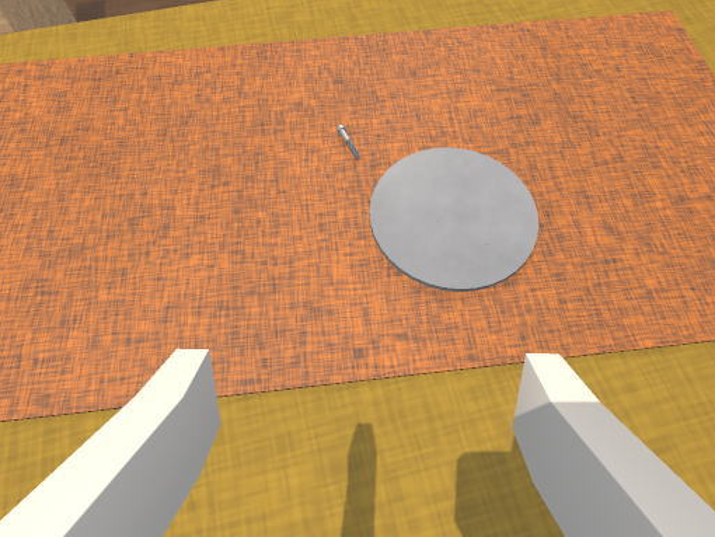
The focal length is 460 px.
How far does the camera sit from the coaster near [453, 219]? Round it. About 11 in.
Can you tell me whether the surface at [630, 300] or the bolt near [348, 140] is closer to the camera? The surface at [630, 300].
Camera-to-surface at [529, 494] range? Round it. About 9 in.
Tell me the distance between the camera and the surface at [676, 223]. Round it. About 11 in.
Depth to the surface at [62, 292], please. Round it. About 10 in.
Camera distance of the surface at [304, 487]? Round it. About 9 in.
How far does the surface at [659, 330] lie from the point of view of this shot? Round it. About 10 in.
